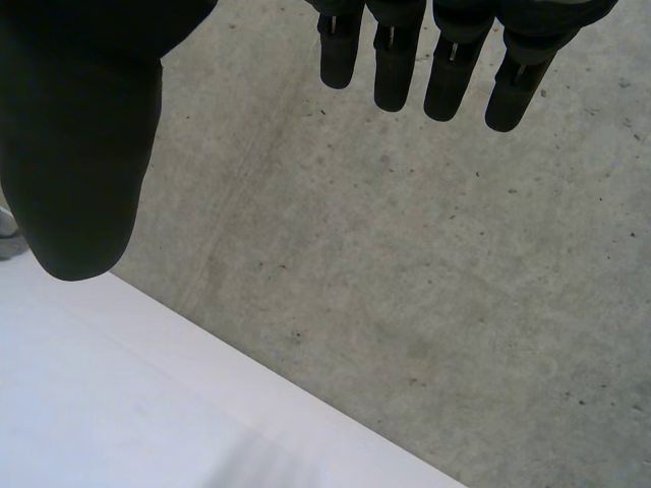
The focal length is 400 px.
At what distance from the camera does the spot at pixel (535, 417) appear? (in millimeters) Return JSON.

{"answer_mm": 618}

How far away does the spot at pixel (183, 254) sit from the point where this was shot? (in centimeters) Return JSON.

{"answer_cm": 71.2}

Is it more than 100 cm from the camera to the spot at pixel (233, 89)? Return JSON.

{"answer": false}

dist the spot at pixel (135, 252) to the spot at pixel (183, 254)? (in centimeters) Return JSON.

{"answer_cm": 9.5}

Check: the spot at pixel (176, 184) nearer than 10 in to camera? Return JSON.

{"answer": false}

